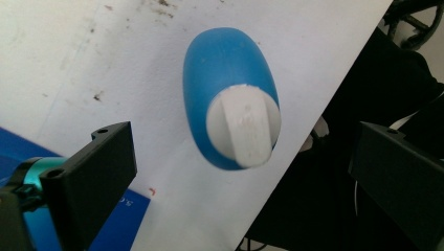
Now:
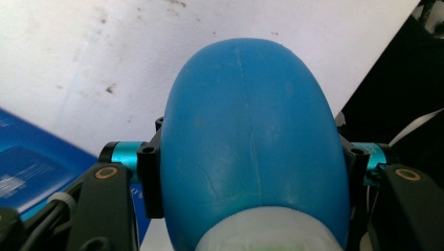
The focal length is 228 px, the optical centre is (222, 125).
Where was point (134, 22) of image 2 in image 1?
[123, 32]
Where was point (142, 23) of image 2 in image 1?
[131, 33]
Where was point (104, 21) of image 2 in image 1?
[92, 30]
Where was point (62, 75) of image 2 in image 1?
[48, 83]
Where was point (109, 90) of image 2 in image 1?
[96, 98]
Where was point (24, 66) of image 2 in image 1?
[8, 74]
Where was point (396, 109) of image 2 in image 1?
[373, 115]
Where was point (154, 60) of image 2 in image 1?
[142, 68]
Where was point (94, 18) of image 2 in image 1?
[83, 27]
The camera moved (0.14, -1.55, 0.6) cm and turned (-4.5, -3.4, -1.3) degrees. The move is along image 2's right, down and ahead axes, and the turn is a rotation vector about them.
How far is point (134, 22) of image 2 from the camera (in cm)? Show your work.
In image 1: (123, 32)
Lens distortion: small
With the camera's turn undone = (123, 32) rotated by (4.5, 3.4, 1.3) degrees = (138, 11)
Disparity in y = 11 - 22 = -11 px
Pixels from centre = 11 - 125 = -114 px
Depth = (focal length * move down - pixels from centre * move ahead) / disparity = (228 * (-1.55) - (-114) * 0.6) / (-11) = (-353.4 - (-68.4)) / (-11) = -285 / (-11) = 25.9 cm
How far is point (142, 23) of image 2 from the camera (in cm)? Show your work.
In image 1: (131, 33)
Lens distortion: small
With the camera's turn undone = (131, 33) rotated by (4.5, 3.4, 1.3) degrees = (146, 12)
Disparity in y = 12 - 23 = -11 px
Pixels from centre = 12 - 125 = -113 px
Depth = (focal length * move down - pixels from centre * move ahead) / disparity = (228 * (-1.55) - (-113) * 0.6) / (-11) = (-353.4 - (-67.8)) / (-11) = -285.6 / (-11) = 26.0 cm
